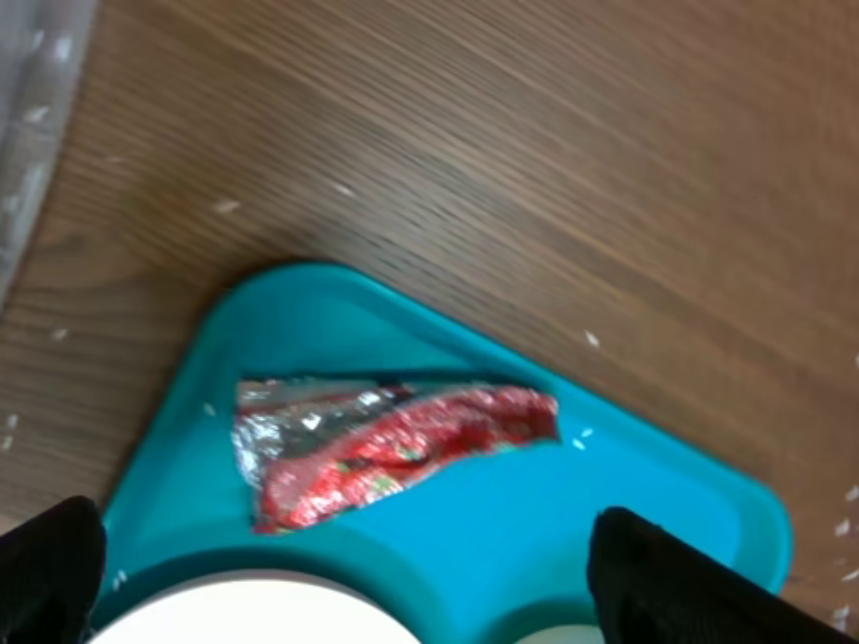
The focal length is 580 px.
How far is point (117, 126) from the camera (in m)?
0.215
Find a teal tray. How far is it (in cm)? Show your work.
Location: (460, 553)
Opposite edges: (141, 442), (735, 471)
Apparent size = sqrt((735 - 141)^2 + (471 - 442)^2) = 595 px
Real size ≈ 26.1 cm
Depth = focal length * real size / apparent size = 580 * 26.1 / 595 = 25.4 cm
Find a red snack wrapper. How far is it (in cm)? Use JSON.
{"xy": [340, 440], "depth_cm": 22.2}
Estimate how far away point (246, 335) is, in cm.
23.5
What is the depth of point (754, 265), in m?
0.262
